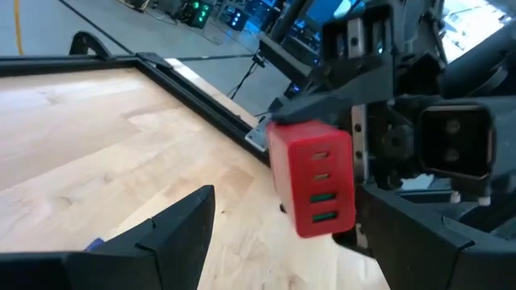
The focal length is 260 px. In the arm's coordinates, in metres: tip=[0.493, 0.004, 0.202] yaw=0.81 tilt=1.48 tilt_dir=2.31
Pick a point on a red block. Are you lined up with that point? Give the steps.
Red block: pixel (310, 147)
Going straight down, the gripper lands at: (284, 193)
Error right in the image ≈ 0.000 m
Error up in the image ≈ 0.007 m
Image right, in the arm's axes = (cos(yaw), sin(yaw)) = (cos(0.81), sin(0.81)) = (0.689, 0.724)
Image up, in the arm's axes = (-sin(yaw), cos(yaw)) = (-0.724, 0.689)
Move = error right * image right + error up * image up = 0.000 * (0.689, 0.724) + 0.007 * (-0.724, 0.689) = (-0.005, 0.005) m
Goal = tip + move = (0.493, 0.004) + (-0.005, 0.005) = (0.488, 0.009) m
Length of the move = sqrt((-0.005)^2 + 0.005^2) = 0.007 m
Lined up (within 0.02 m)? 0.007 < 0.02, so yes
